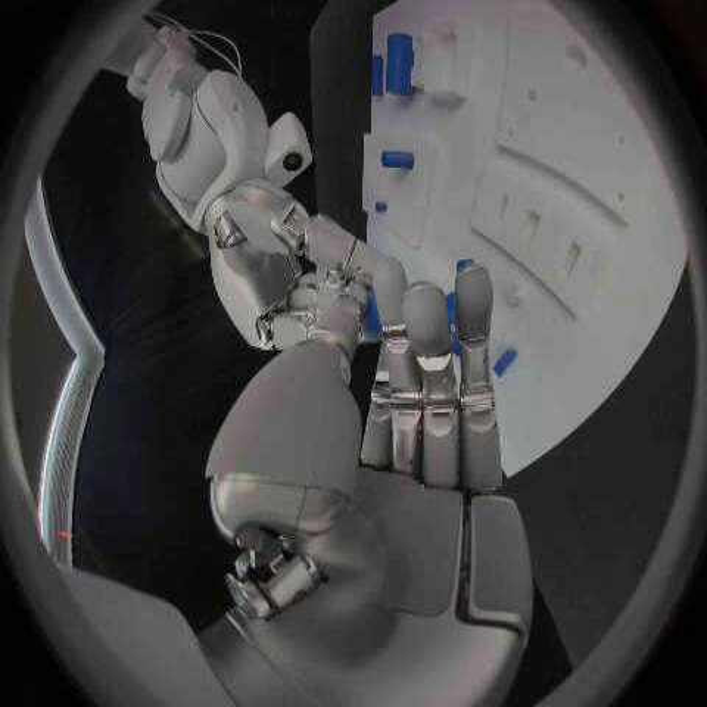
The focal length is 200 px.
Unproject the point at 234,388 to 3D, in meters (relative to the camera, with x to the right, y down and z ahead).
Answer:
(-0.495, 0.109, 0.727)

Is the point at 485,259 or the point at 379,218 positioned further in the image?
the point at 379,218

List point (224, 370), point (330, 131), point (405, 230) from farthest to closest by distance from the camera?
point (224, 370), point (330, 131), point (405, 230)

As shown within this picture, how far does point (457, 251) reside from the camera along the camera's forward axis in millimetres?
180

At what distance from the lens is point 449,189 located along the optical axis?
16.0cm

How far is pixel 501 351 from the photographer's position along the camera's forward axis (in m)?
0.16

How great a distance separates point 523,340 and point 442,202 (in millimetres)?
136

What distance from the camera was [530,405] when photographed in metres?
0.14

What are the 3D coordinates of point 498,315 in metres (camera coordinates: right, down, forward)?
(0.134, -0.029, 0.157)

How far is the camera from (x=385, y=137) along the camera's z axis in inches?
7.91

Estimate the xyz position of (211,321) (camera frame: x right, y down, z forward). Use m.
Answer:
(-0.829, -0.153, 0.965)

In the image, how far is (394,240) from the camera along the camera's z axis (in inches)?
10.74

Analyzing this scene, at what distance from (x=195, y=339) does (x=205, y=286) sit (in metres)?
0.49

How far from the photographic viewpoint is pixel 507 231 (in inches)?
4.74

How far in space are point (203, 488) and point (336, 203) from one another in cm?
80.3

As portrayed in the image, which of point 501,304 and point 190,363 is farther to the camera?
point 190,363

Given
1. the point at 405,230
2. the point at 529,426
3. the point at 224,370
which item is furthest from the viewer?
the point at 224,370

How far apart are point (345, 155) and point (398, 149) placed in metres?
0.20

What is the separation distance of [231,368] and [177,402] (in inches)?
11.55

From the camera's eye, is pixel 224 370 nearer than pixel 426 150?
No

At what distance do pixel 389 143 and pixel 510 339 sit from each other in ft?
0.76

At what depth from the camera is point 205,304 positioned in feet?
3.48

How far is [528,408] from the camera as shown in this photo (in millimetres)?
144
